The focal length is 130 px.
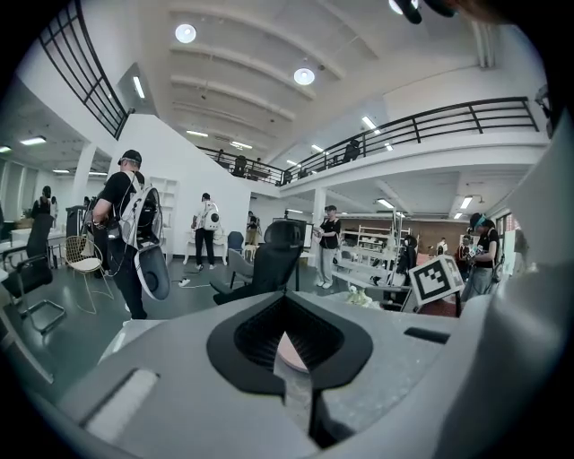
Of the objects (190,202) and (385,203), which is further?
(385,203)

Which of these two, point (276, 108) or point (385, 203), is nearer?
point (385, 203)

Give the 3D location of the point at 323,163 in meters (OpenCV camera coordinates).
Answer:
(1.305, -2.076, 4.193)

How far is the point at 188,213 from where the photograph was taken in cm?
286.3

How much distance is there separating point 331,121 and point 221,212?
457.9 cm

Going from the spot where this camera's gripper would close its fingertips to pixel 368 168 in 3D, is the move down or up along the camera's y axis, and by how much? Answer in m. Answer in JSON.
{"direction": "up", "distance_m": 1.288}

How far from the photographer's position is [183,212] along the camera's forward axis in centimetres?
278.9

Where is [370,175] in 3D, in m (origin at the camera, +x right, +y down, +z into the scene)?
(1.827, -1.064, 2.474)

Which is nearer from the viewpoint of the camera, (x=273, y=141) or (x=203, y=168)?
(x=203, y=168)

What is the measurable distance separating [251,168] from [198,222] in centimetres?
351.2

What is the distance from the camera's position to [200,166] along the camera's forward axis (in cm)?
290.1

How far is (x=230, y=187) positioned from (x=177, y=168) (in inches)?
55.98

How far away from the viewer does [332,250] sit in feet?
8.233

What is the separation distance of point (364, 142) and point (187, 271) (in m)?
4.835

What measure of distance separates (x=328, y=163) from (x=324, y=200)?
4.242 feet

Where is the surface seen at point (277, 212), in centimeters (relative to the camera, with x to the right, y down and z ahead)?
(-32.1, -65.3, 644.0)

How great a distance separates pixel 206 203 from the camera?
278.9 centimetres

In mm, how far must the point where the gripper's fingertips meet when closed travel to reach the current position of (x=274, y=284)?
870

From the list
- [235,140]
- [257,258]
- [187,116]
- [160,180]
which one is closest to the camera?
[257,258]

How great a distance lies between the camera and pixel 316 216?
148.71 inches

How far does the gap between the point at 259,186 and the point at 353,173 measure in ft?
11.339

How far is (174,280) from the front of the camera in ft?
6.034

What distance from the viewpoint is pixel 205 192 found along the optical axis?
10.009 feet

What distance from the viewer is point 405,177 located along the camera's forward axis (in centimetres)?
211.3

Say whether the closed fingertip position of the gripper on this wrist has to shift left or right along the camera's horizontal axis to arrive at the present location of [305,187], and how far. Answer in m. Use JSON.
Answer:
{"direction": "right", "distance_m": 0.684}

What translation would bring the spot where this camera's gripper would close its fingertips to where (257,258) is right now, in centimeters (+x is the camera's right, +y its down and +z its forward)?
(-15.6, 13.3, 62.8)

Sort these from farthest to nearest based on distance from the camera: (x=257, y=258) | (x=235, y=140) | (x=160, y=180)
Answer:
(x=235, y=140), (x=160, y=180), (x=257, y=258)
